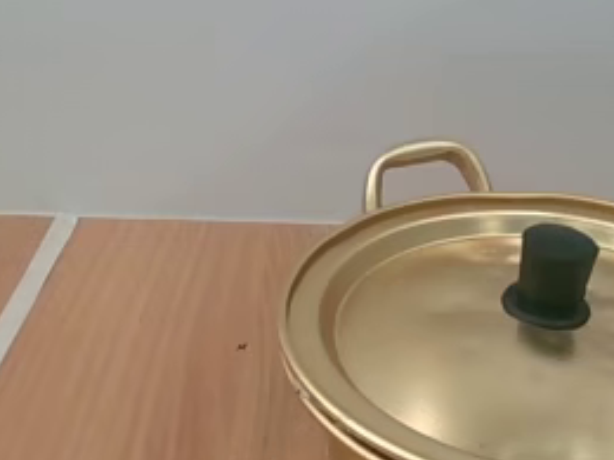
Give me the range from the camera to the gold pot seen at (570, 414). I need it in centimeters. Roughly is fine. Return JSON.
=> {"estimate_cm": 24}
Please determine how far apart the gold pot seen at (570, 414) and the black knob seen at (549, 274) are. I need it in centimeters. Roughly is fine. Return JSON.
=> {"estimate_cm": 5}
Does the camera see the spot at pixel (530, 260) at a greater distance than the spot at pixel (105, 307)? Return JSON.
=> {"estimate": false}
Depth of the black knob seen at (549, 274) from the viewer? I need it in centimeters. Roughly is fine. Return JSON.
=> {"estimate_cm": 27}
depth of the spot at pixel (390, 263)
I need it in centimeters. Roughly is fine. Return JSON.
=> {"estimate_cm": 32}
I want the one farther from the camera, the spot at pixel (251, 284) or the spot at pixel (438, 286). Return JSON.
=> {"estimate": "spot at pixel (251, 284)"}
At what distance from the camera does the spot at pixel (55, 88) appear? I need it in centimeters. Roughly is fine. Return JSON.
=> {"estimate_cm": 48}
